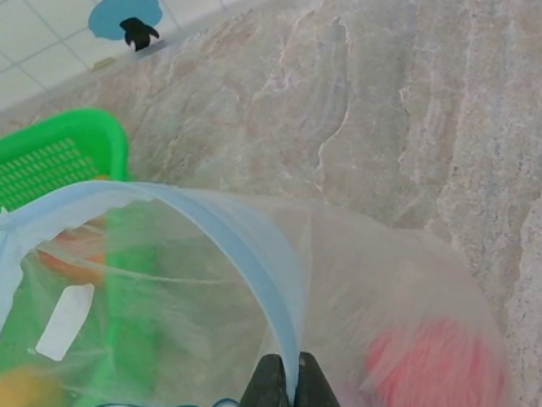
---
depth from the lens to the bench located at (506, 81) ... 388 mm.
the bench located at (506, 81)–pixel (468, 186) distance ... 96 mm.
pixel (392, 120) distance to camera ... 413 mm.
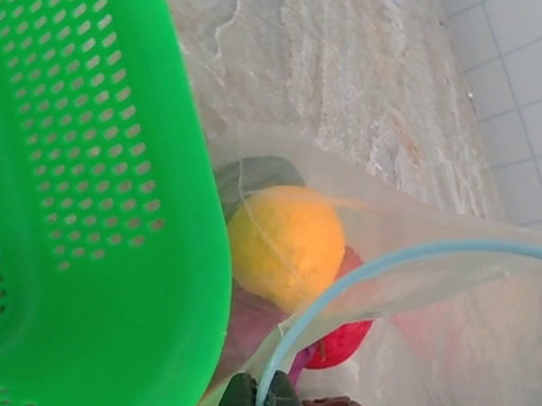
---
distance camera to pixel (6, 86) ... 231 mm.
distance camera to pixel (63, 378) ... 185 mm.
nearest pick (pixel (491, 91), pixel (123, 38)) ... Pixel (123, 38).
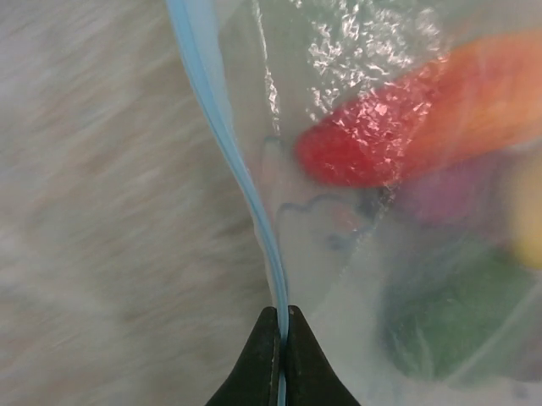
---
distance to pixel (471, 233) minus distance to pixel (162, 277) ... 31 mm.
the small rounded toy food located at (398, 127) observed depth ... 168 mm.
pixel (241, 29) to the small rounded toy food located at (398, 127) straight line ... 95 mm.
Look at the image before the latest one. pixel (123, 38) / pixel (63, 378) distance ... 127 mm.
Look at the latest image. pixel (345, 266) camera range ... 176 mm.
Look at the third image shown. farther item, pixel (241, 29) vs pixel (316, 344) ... Pixel (241, 29).
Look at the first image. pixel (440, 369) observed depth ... 296 mm.
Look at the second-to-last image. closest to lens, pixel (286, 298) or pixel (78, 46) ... Pixel (78, 46).
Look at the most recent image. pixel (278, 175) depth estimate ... 169 mm.
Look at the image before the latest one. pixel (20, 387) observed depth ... 185 mm.
